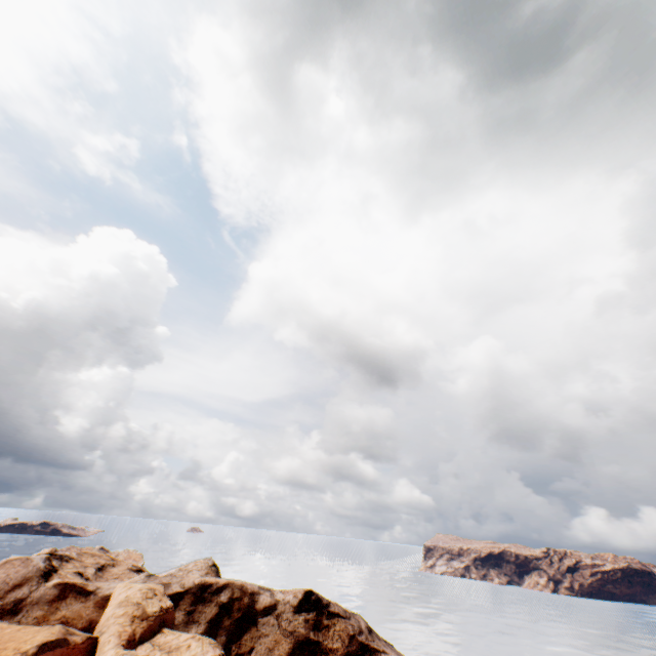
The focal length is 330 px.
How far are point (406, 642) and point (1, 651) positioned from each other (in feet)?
200

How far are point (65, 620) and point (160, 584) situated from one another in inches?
321

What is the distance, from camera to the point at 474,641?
60906 millimetres

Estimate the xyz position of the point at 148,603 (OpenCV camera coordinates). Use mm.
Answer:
(-15725, 24057, 28672)

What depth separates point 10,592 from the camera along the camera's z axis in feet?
105

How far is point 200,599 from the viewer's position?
1406 inches

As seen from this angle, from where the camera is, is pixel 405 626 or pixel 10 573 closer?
pixel 10 573

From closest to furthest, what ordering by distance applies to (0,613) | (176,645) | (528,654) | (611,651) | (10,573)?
(176,645) → (0,613) → (10,573) → (528,654) → (611,651)

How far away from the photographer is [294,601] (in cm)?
3784

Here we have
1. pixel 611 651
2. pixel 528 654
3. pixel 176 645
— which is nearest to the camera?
pixel 176 645

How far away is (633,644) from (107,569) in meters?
106

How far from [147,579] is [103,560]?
21.2 m

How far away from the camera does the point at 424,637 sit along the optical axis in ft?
198

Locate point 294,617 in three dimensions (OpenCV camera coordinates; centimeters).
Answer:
(-372, 3231, 3659)

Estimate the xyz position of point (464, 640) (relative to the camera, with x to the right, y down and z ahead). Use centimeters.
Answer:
(2545, 5805, 6100)

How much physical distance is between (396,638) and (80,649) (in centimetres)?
5663

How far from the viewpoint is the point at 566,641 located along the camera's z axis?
67.3 metres

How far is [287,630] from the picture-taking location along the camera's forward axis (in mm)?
35312

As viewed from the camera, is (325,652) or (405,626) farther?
(405,626)

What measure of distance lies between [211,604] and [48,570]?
56.8 feet

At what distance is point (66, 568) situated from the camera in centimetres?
3888

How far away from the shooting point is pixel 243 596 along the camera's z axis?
36969 millimetres

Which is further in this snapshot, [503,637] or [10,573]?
[503,637]
